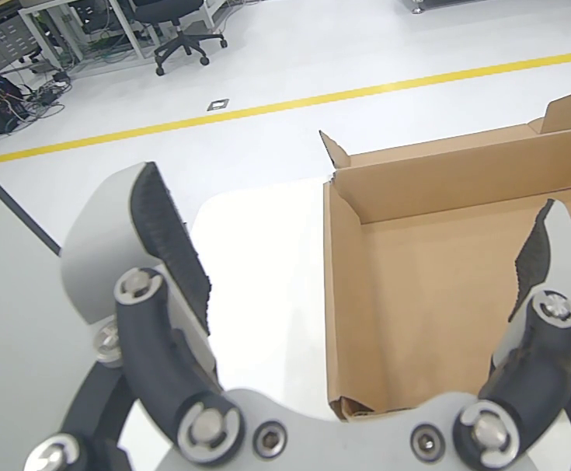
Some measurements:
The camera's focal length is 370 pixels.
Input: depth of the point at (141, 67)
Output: 3.19 meters
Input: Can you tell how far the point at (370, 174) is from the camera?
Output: 0.38 meters
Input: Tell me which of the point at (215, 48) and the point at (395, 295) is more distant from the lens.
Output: the point at (215, 48)
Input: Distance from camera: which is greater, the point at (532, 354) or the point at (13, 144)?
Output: the point at (13, 144)
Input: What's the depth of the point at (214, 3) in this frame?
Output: 3.42 meters
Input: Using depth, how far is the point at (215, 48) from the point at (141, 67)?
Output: 0.66 meters
